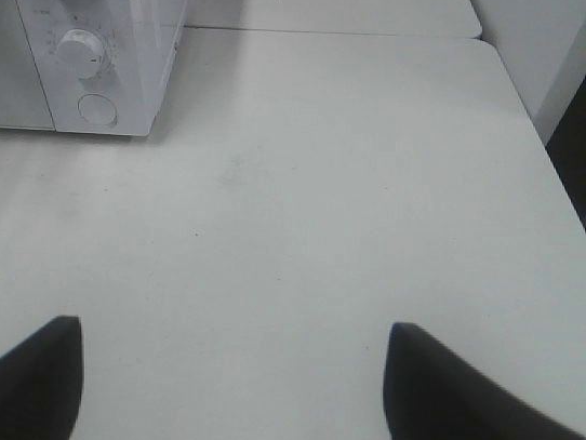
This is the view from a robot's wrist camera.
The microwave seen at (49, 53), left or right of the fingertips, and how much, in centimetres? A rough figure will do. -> left by 15
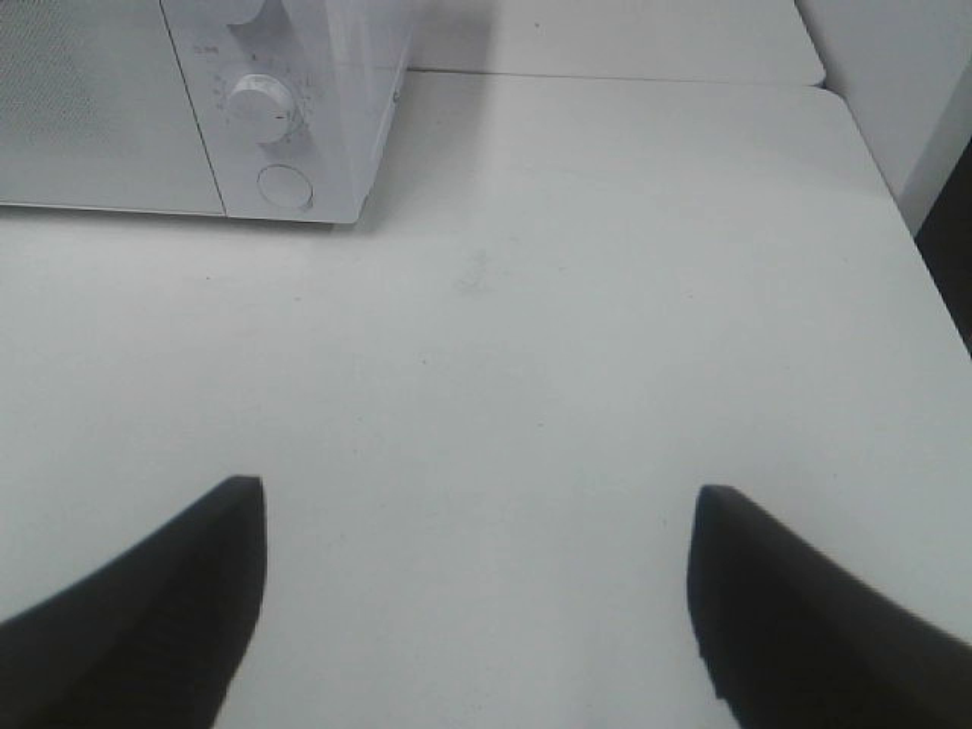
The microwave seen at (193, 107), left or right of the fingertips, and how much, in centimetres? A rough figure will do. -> left by 17
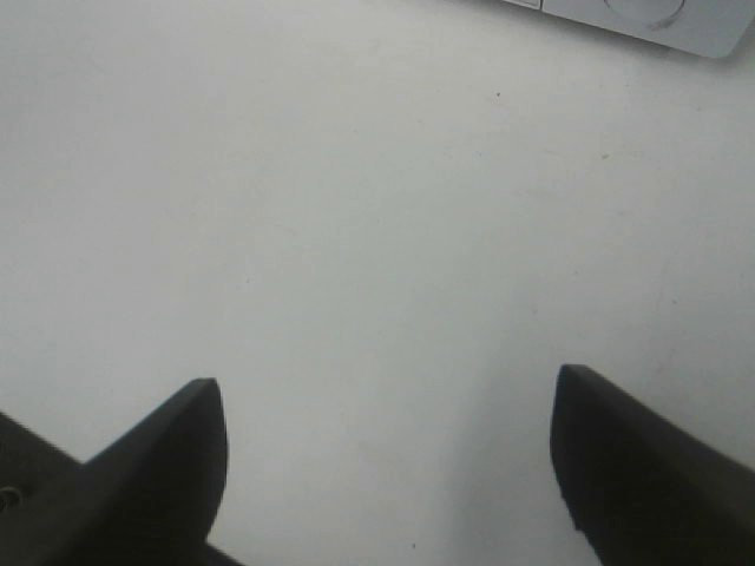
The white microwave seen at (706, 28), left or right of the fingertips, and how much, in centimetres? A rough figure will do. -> right by 15
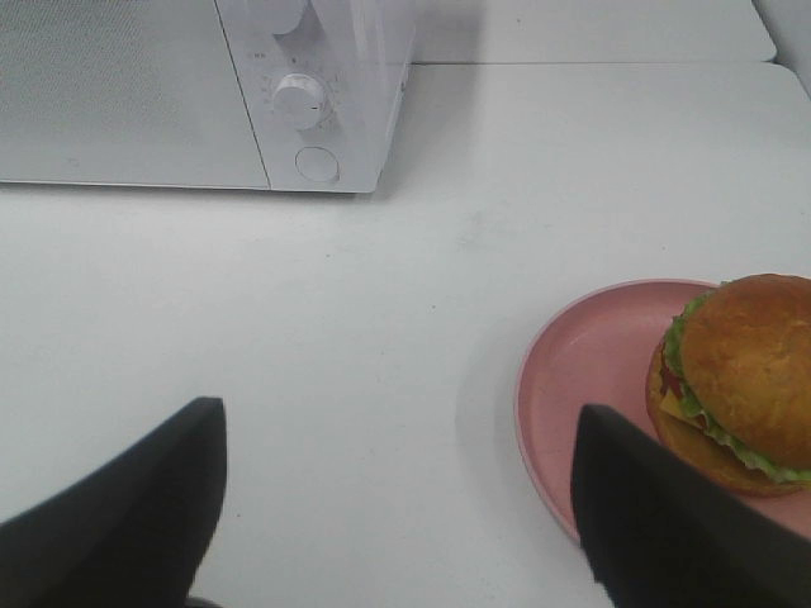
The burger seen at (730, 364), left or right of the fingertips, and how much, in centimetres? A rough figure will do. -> right by 16
